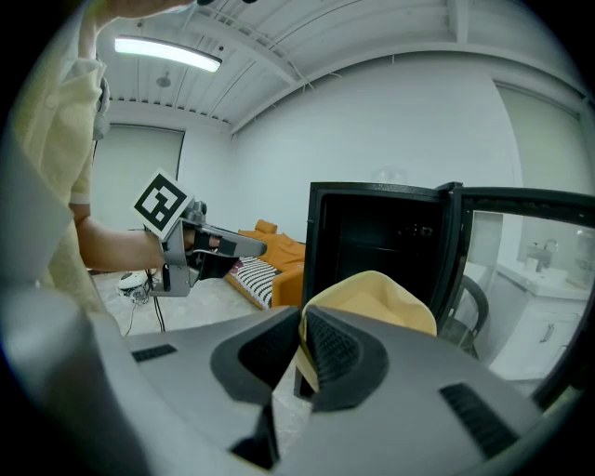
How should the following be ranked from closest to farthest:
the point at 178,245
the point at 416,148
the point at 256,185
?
1. the point at 178,245
2. the point at 416,148
3. the point at 256,185

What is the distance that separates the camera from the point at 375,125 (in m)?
0.945

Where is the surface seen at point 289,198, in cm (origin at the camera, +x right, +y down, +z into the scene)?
(-14.0, -44.6, 160.5)

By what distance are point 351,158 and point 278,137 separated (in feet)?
3.764

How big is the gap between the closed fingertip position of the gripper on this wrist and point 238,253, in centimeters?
12.5

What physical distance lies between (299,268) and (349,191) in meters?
0.833

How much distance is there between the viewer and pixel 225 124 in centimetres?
227.6

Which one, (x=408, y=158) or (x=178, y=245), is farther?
(x=408, y=158)

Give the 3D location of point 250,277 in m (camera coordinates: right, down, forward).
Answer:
(-0.464, 0.375, 1.201)

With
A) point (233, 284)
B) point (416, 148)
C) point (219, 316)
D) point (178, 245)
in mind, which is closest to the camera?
point (178, 245)

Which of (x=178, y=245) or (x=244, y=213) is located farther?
(x=244, y=213)

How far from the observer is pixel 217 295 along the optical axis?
140.7cm

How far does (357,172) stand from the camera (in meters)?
1.102

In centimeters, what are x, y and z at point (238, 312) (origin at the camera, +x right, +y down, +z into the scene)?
(-61.0, 74.1, 118.6)

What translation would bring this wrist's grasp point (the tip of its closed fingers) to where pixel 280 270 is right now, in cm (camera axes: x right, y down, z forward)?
(-20.4, 28.3, 125.2)

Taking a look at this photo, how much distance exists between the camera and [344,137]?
1.132m

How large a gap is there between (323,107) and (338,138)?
0.511 metres

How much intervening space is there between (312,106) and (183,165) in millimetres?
2405

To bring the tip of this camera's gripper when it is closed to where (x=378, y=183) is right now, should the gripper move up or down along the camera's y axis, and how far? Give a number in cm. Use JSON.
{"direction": "up", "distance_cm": 18.0}

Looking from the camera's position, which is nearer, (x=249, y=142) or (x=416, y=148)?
(x=416, y=148)

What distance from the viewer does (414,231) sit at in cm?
33.7

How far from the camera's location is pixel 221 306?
1.238 meters

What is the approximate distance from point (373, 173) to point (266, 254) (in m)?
1.358

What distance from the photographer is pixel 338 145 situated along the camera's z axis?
46.32 inches

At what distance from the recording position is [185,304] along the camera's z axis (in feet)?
3.781

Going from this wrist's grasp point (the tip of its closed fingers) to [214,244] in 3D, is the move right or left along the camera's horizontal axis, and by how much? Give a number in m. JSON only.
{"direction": "left", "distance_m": 0.114}

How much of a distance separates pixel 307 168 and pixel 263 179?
2.471 ft
